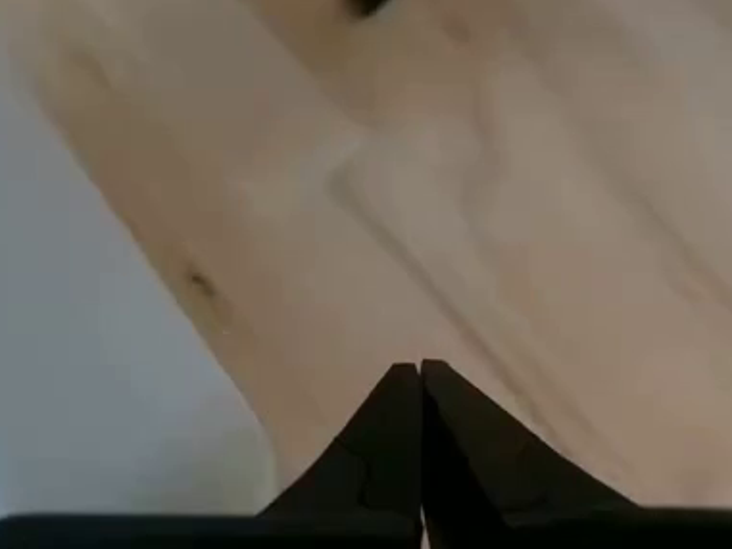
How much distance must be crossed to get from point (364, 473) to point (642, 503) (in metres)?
0.164

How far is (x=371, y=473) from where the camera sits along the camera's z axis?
0.065 metres

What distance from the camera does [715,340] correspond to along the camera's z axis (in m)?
0.198

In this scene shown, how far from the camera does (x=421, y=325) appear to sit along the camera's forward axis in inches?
7.99

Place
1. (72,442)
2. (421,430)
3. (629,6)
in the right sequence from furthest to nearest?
(629,6) → (72,442) → (421,430)

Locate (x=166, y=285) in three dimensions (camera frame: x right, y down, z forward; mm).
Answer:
(-68, 4, 209)

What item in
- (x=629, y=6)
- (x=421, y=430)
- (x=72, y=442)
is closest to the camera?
(x=421, y=430)

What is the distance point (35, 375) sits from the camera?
7.44 inches

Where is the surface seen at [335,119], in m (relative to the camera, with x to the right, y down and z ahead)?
(-0.011, -0.052, 0.210)

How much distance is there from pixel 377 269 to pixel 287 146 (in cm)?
5.2

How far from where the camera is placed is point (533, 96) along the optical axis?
0.207m

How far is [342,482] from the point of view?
6.3 cm

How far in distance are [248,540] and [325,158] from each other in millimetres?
184

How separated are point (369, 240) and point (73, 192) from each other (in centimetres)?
10.0

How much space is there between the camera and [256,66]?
0.700ft

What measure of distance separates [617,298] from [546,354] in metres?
0.029

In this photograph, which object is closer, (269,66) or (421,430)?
(421,430)

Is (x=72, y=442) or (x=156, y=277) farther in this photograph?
(x=156, y=277)

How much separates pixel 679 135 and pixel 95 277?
193 millimetres

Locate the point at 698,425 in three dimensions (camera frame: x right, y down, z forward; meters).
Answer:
(0.104, 0.047, 0.196)

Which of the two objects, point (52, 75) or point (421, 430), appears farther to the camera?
point (52, 75)

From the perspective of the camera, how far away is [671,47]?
0.206m

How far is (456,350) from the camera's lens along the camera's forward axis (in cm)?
20.2
